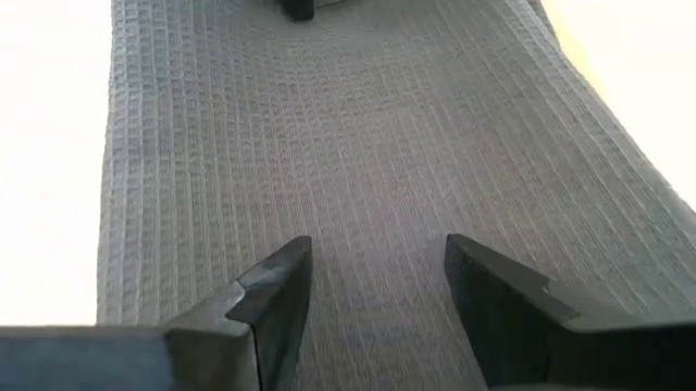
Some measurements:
**How far away does the point at (381,273) sit from the point where this was shot, in millimeters? Reply in plain English.**
118 mm from the camera.

**nearer the camera? the point at (338,360) or the point at (417,203)
Reply in plain English.**
The point at (338,360) is the nearer one.

**Work out whether the point at (488,118) or the point at (384,322) is the more distant one. Reply in plain English.**
The farther one is the point at (488,118).

**The point at (625,187) is less than 87 mm from camera, true? Answer yes or no.**
No.

**How far back from the lens is the point at (404,103), in millimeters? Reply in plain English.**
It's roughly 149 mm from the lens.

**For the log: distance between the point at (404,103) and the point at (384,322), in millimeters? Reply in plain English.**
Somewhere around 88 mm.

